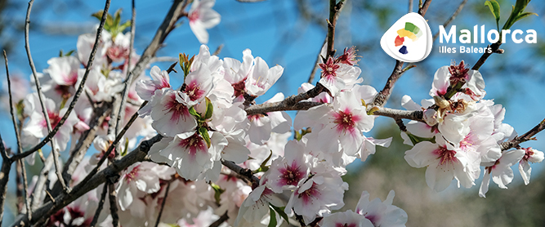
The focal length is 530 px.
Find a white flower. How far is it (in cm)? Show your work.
Location: (444, 163)
Edge pixels: (405, 153), (479, 174)
Span in the image = sqrt((479 - 405)^2 + (174 - 153)^2) = 77 px
Physical span ≈ 4.0 cm
Distance from the camera = focal length * physical span / span in the image = 530 * 4.0 / 77 = 27.5 cm
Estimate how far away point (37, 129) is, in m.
0.352
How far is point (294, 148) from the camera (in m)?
0.296
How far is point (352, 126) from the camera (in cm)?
27.1
